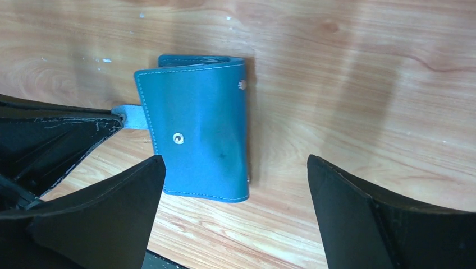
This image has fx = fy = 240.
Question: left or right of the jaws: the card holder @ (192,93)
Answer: left

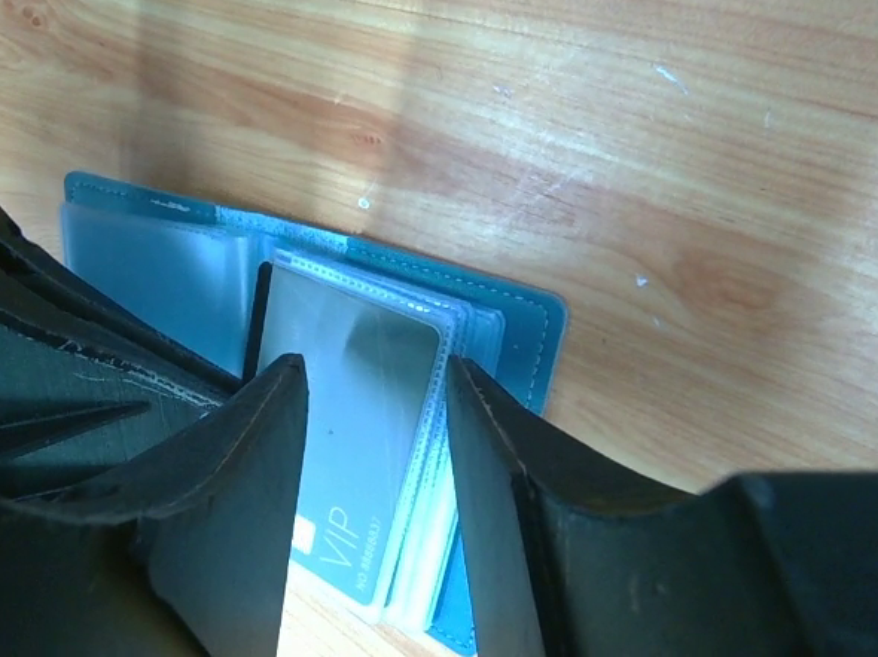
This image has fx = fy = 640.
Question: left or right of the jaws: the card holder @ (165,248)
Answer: left

